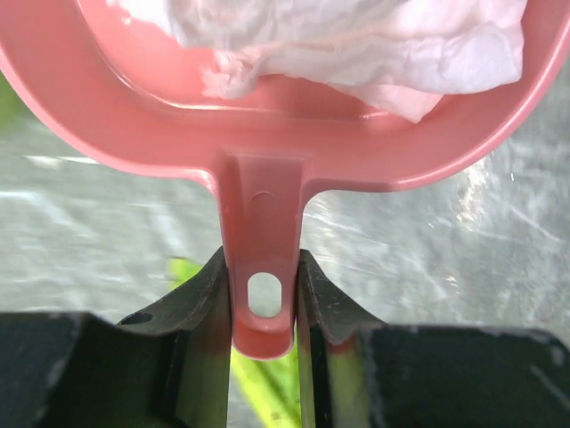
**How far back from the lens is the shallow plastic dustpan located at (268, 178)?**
4.3 in

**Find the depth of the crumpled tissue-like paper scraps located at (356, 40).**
4.2 in

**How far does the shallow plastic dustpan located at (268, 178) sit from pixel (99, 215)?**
9.6 in

